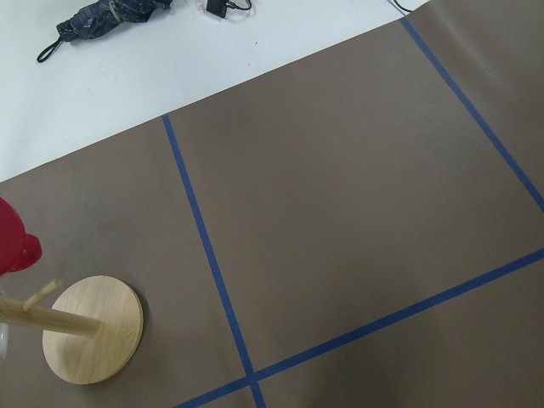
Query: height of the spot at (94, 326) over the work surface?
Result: about 2.1 cm
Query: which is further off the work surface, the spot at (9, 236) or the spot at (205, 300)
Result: the spot at (9, 236)
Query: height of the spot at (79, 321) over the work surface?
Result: about 5.0 cm
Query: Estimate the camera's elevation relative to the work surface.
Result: about 48.1 cm
